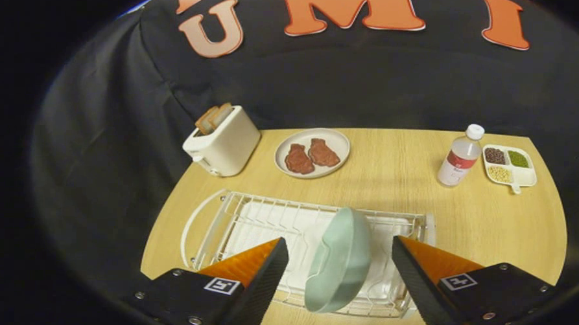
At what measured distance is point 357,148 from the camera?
1.478 feet

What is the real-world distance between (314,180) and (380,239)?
7.89 inches

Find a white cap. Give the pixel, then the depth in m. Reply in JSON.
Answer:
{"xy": [475, 132], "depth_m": 0.191}

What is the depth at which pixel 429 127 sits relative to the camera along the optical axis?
0.41 meters

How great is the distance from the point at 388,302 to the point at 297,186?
310 mm

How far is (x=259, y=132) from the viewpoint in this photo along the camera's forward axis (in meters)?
0.58

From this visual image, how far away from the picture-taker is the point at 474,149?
0.677 ft

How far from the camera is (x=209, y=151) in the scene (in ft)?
1.47

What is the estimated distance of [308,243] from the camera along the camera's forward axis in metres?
0.33

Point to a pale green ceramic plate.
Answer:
(339, 259)

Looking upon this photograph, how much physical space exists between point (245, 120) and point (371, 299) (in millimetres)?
516

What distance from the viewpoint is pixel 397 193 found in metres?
0.34

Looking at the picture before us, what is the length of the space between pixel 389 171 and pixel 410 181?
2.13 inches

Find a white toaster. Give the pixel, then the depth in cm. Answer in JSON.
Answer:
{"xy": [223, 140], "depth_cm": 45.6}

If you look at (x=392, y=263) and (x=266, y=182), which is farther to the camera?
(x=266, y=182)

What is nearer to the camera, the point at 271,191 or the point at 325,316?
the point at 325,316

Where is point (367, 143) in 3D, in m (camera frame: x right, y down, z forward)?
(0.198, -0.050, 0.451)

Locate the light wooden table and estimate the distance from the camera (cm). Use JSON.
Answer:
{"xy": [403, 170], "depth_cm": 36.4}

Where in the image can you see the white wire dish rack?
(248, 222)

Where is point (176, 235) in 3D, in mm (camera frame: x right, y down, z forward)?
(-350, 206, 464)

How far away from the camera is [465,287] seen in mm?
42

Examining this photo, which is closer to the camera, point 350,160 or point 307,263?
point 307,263
